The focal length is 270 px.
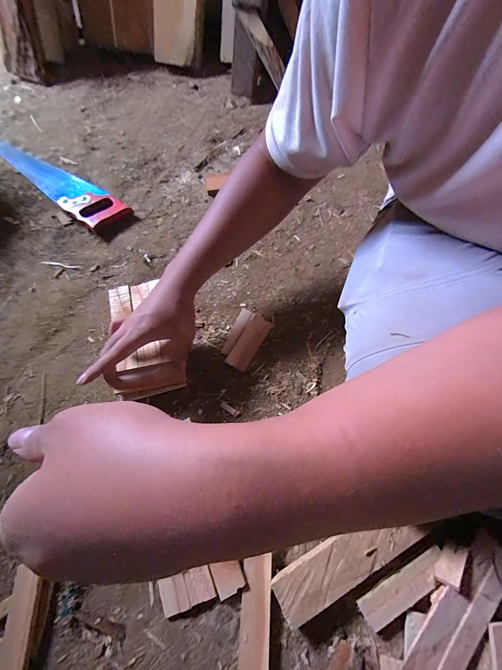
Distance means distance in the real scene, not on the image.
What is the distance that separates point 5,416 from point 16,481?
10.1cm

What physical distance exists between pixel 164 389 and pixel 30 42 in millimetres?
1065

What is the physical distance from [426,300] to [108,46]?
147.3 cm

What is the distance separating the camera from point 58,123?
29.07 inches

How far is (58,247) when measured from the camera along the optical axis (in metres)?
0.56

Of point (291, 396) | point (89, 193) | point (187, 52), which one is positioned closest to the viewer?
point (291, 396)

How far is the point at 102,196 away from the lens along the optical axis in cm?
57.8

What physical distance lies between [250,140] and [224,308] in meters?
0.47

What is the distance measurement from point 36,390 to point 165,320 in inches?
10.25

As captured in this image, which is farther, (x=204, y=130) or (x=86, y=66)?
(x=86, y=66)

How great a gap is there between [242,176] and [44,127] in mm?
704

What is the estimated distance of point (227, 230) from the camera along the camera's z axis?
0.39 meters

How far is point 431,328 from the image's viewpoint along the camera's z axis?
21.0 cm

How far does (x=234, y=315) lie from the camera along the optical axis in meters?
0.49

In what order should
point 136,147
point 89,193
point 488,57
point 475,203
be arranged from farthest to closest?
point 136,147
point 89,193
point 475,203
point 488,57

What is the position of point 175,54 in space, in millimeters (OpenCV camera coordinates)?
(-211, -782, 790)

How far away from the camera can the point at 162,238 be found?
0.56 meters

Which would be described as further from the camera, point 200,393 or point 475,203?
point 200,393

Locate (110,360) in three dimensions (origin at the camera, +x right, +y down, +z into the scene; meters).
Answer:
(-0.182, 0.036, 0.350)

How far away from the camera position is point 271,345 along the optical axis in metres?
0.46

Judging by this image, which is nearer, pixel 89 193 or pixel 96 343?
pixel 96 343

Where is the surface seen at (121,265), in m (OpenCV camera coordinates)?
(-0.251, -0.132, 0.532)

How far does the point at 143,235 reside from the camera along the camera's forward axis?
22.10 inches
